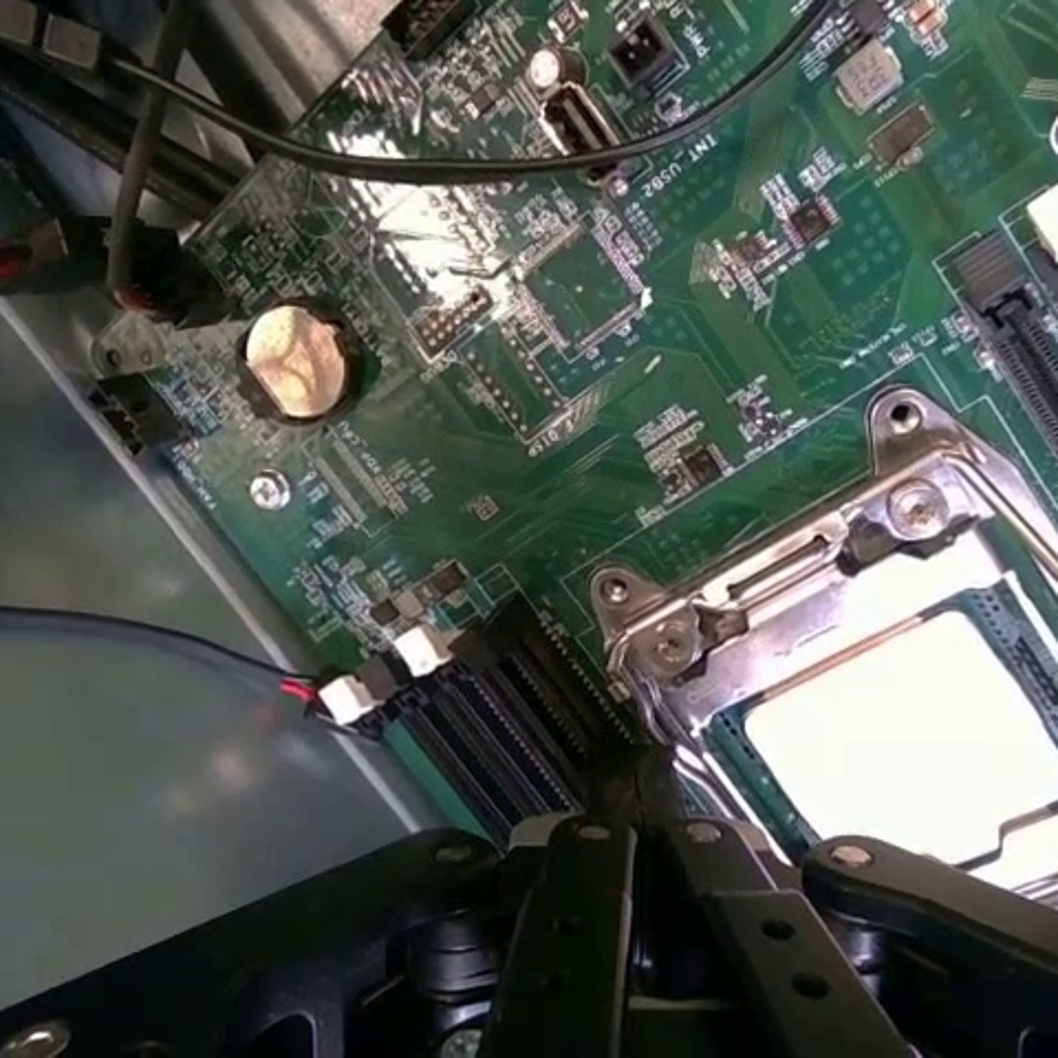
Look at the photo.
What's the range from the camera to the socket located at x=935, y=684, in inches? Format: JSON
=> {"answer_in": 5.5}
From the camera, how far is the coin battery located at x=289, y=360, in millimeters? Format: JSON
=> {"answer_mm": 155}
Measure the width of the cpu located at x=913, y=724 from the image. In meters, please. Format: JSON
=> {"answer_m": 0.043}
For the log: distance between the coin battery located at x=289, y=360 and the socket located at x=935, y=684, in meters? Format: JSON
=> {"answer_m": 0.124}
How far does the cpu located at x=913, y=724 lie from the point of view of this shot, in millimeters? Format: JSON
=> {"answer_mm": 144}
